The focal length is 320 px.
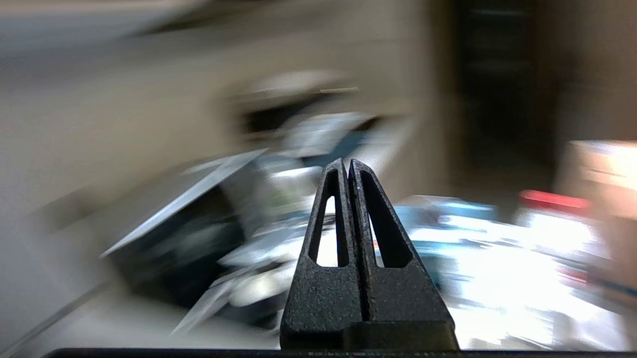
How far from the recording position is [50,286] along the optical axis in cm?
39.4
